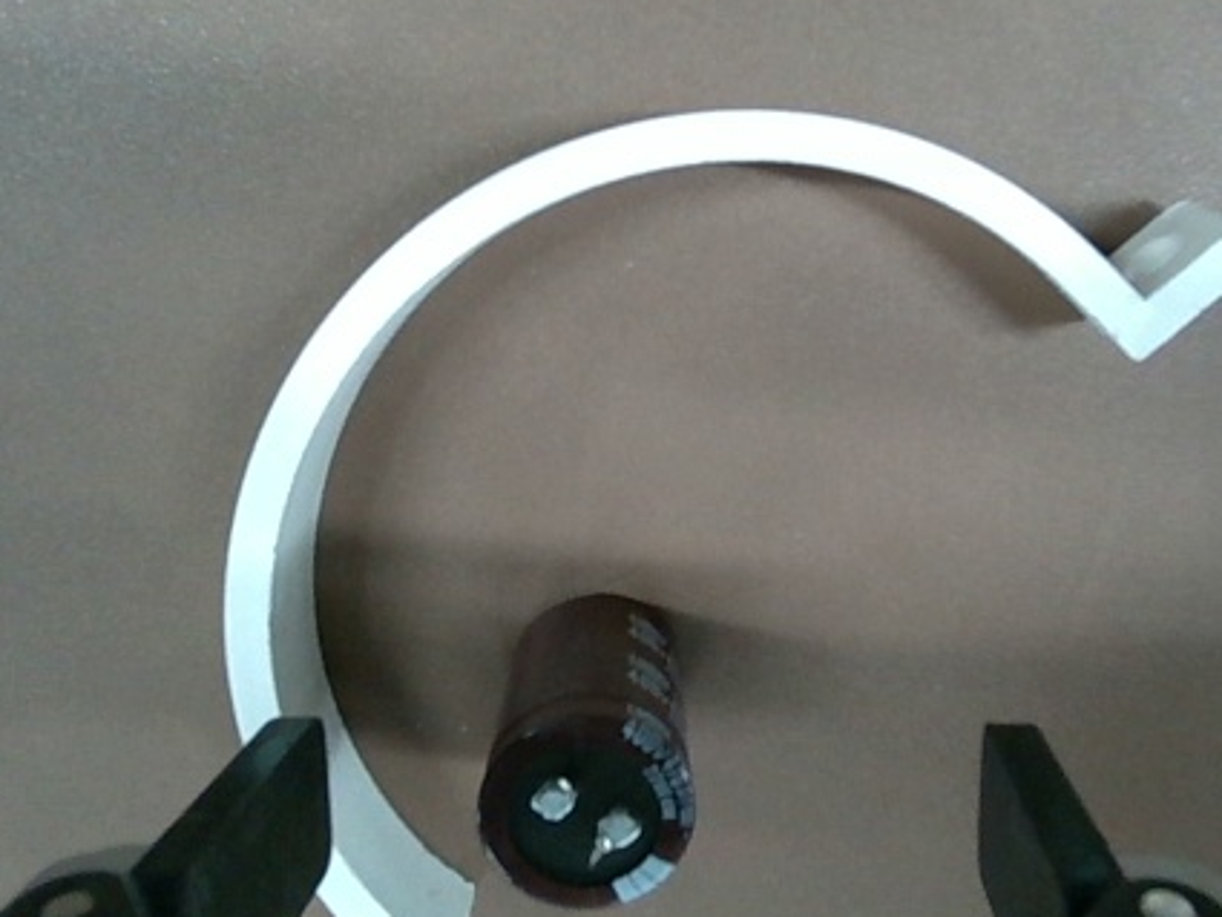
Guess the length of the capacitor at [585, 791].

4.9 cm

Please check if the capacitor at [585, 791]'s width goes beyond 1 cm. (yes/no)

yes

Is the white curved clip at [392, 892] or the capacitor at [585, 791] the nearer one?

the capacitor

